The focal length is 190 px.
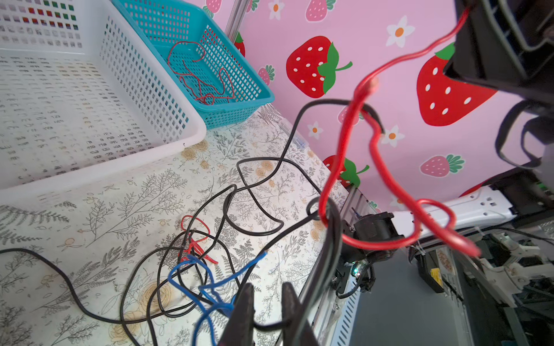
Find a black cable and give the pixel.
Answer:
[325,249]

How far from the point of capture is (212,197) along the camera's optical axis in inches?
14.62

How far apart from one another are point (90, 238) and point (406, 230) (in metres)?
0.540

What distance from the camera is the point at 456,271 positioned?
2.730 ft

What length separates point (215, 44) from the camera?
1.860ft

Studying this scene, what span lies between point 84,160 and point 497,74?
1.525 feet

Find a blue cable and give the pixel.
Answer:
(250, 263)

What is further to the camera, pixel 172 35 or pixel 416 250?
pixel 416 250

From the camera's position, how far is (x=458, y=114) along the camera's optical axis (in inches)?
20.05

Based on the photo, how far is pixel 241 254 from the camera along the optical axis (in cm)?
36.4

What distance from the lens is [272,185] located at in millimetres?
501

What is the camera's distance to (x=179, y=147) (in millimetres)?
279

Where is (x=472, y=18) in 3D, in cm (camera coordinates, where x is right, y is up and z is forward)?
(11.9, 9.0, 11.4)

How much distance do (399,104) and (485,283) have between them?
99.6 centimetres

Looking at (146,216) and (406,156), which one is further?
(406,156)

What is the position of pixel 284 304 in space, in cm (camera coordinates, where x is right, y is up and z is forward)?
(0.6, -4.6, 7.8)

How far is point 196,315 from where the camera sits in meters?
0.280

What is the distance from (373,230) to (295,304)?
401 millimetres
